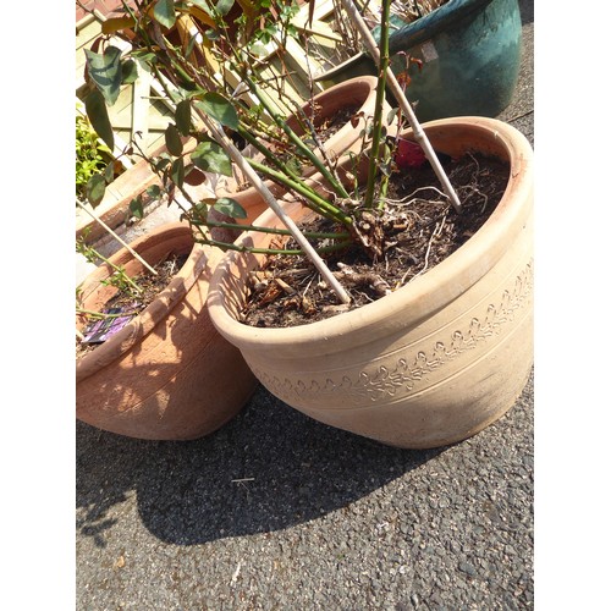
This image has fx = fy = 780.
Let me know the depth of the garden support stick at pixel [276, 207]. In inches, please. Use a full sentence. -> The garden support stick at pixel [276, 207] sits 44.9 inches from the camera.
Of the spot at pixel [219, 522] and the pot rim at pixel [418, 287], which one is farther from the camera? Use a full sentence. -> Of the pot rim at pixel [418, 287] and the spot at pixel [219, 522], the one farther from the camera is the spot at pixel [219, 522].
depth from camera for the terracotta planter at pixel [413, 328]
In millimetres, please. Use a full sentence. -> From the viewpoint of this photo, the terracotta planter at pixel [413, 328] is 1056 millimetres away.
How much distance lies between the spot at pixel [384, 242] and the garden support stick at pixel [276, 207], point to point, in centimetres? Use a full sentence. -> The real-world distance between the spot at pixel [384, 242] and the garden support stick at pixel [276, 207] is approximately 23.3 centimetres.
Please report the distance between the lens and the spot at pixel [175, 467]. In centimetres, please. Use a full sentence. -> The spot at pixel [175, 467] has a depth from the camera of 159.6 centimetres.
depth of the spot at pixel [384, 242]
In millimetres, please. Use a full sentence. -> The spot at pixel [384, 242] is at a depth of 1292 millimetres.
